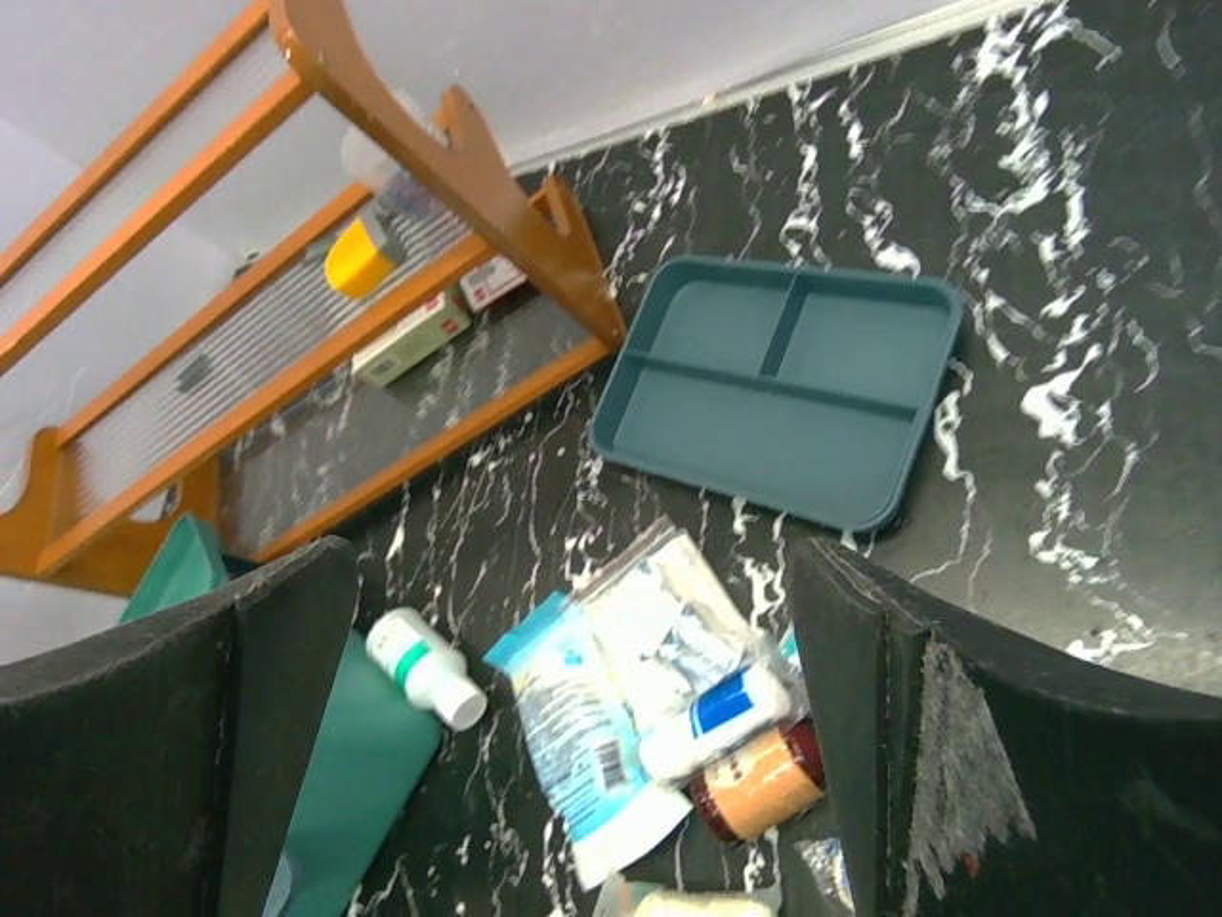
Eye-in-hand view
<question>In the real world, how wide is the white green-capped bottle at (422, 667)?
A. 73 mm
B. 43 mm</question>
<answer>B. 43 mm</answer>
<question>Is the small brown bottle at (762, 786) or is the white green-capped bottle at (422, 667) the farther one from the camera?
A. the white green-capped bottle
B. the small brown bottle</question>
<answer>A. the white green-capped bottle</answer>
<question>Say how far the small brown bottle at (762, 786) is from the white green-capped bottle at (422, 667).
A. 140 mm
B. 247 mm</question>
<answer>B. 247 mm</answer>
